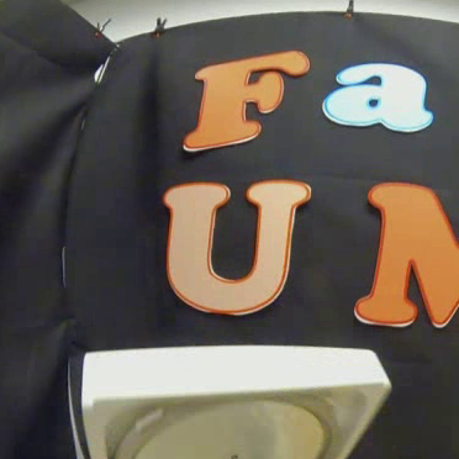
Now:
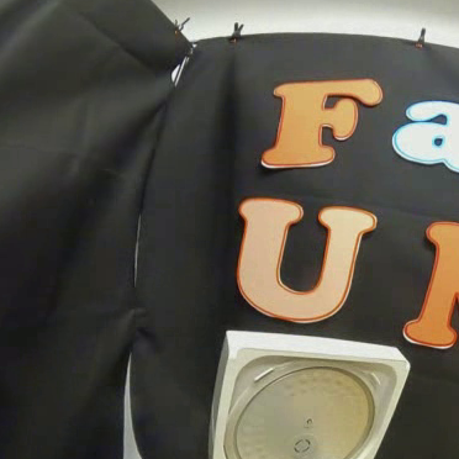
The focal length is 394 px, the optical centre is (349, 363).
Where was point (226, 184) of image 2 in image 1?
[151, 176]
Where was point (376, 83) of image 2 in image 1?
[303, 53]
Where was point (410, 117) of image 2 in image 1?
[341, 82]
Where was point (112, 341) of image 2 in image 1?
[45, 356]
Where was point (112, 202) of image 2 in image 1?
[34, 208]
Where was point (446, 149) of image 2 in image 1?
[382, 109]
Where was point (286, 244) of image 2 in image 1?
[215, 229]
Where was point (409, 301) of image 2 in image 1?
[357, 276]
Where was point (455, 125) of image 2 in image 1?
[391, 84]
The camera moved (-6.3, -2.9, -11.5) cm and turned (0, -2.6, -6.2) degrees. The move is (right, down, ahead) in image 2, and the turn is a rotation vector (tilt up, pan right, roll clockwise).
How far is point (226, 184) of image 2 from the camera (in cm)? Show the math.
Same point in image 1: (151, 176)
Lens distortion: too large to triangulate
Depth: about 86.6 cm
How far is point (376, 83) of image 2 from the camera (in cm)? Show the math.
Same point in image 1: (303, 53)
Lens distortion: too large to triangulate
Depth: about 77.0 cm
